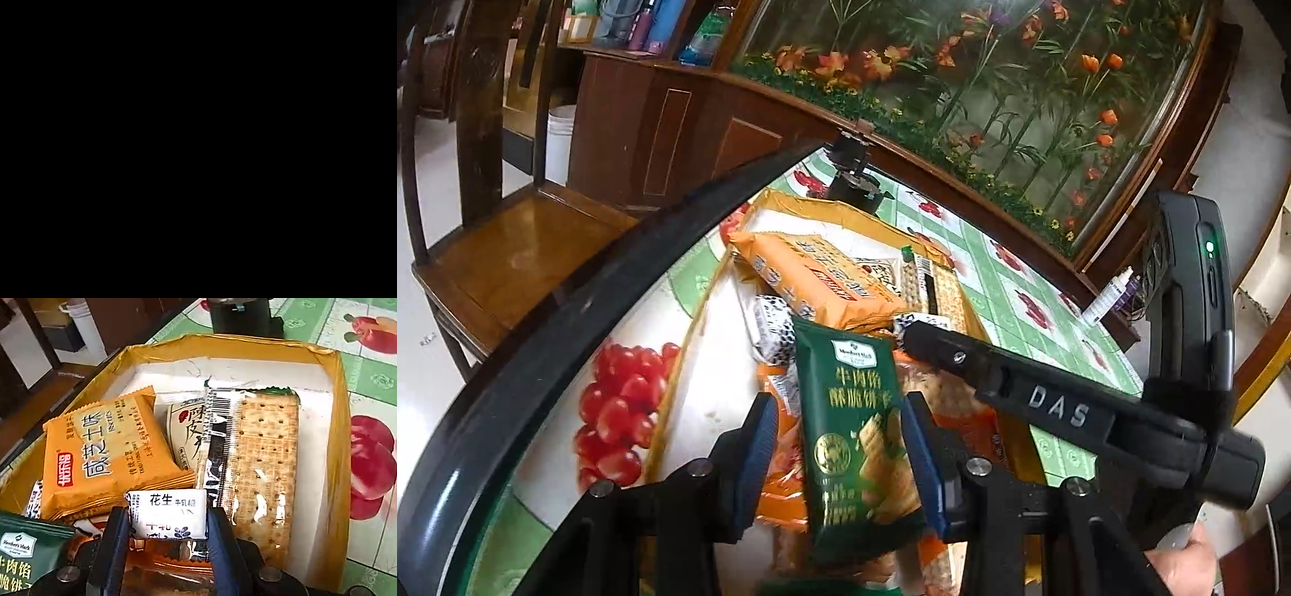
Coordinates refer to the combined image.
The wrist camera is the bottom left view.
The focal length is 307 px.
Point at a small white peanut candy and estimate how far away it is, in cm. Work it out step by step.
Position in the image: (166, 516)
Edges: (166, 489), (166, 539)
Size in the image = 539 - 489 = 50 px
True size ≈ 2.0 cm
Distance = focal length · true size / size in the image = 307 · 2.0 / 50 = 12.3 cm
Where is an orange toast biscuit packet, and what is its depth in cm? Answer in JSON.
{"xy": [109, 451], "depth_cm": 16.0}
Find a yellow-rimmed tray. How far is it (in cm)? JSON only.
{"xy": [343, 410], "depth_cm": 15.4}
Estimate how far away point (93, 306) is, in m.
1.555
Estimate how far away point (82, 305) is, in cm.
172.3
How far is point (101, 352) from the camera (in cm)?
188.0
